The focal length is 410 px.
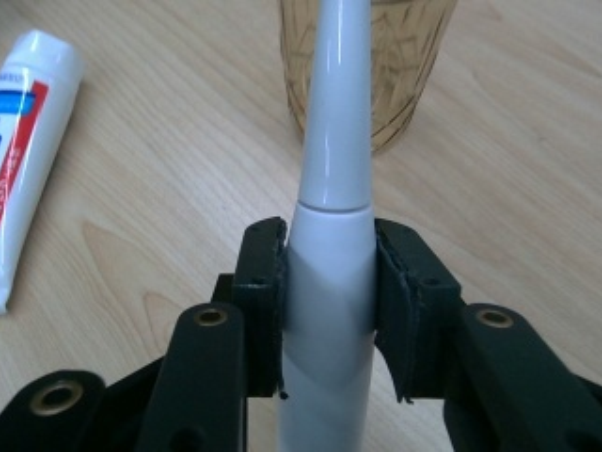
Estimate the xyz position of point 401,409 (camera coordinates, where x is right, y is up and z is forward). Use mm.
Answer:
(44, -80, 177)

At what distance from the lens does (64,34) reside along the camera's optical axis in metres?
0.278

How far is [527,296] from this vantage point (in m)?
0.196

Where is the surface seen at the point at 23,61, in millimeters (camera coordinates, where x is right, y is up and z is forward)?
(-150, 89, 215)

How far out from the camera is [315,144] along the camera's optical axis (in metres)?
0.085

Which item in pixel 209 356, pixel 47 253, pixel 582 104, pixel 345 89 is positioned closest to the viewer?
pixel 209 356

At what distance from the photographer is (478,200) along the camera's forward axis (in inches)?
8.53

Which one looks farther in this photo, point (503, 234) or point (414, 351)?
point (503, 234)

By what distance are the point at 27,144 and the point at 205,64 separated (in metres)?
0.115

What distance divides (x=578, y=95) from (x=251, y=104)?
0.193m

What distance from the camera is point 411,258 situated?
84mm

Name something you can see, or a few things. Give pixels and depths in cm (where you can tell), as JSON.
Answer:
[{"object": "white electric toothbrush", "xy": [330, 217], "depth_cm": 8.6}, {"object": "amber glass cup", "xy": [401, 72]}]

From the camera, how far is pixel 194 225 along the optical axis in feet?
0.709

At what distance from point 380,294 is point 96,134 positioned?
217 mm

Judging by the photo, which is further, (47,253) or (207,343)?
(47,253)

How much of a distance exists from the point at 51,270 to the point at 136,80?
0.129m

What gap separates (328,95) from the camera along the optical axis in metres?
0.082

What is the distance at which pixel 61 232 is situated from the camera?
21.7 centimetres
